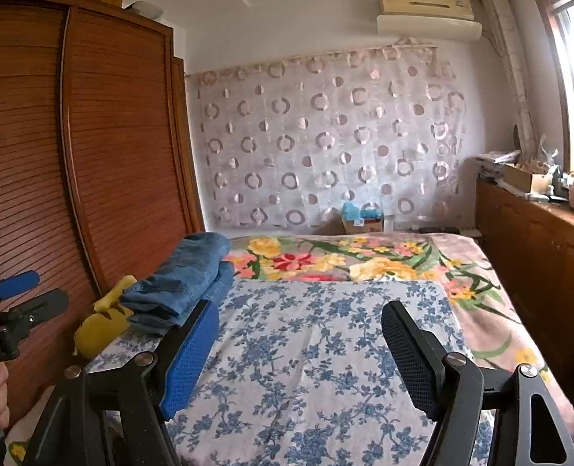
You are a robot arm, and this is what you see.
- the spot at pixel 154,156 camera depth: 1.20 m.
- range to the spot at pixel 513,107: 1.58 m.
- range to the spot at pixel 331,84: 1.96 m.
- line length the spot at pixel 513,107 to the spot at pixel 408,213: 1.45 m.
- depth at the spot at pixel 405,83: 1.80 m.
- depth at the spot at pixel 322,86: 1.98 m.
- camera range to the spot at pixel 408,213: 2.12 m.
